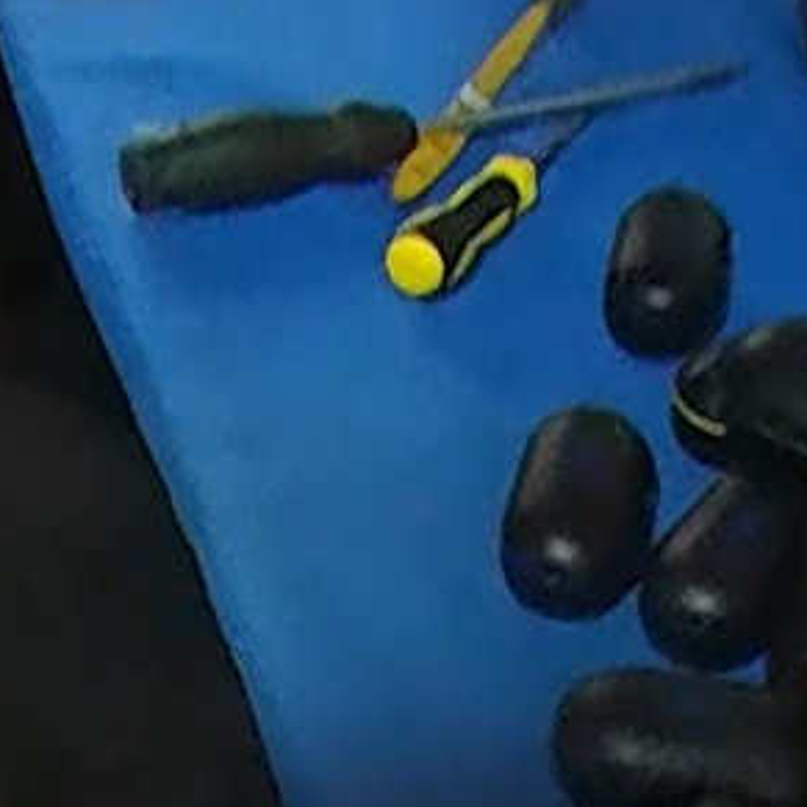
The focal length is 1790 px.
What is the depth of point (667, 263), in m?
0.567
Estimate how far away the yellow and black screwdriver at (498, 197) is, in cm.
62.7
